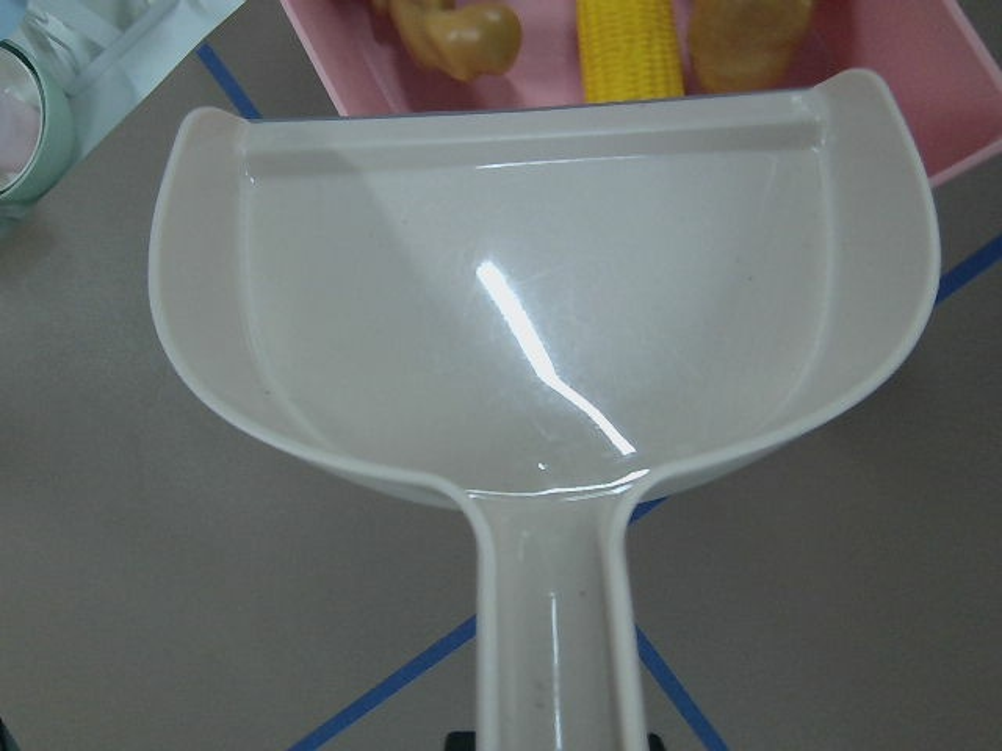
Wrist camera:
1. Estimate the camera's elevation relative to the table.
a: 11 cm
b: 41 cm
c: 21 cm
b
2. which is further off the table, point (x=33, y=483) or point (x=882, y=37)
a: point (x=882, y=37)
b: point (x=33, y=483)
a
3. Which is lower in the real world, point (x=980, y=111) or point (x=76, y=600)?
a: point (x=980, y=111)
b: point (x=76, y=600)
b
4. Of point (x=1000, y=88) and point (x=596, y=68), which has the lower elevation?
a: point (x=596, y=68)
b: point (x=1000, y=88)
a
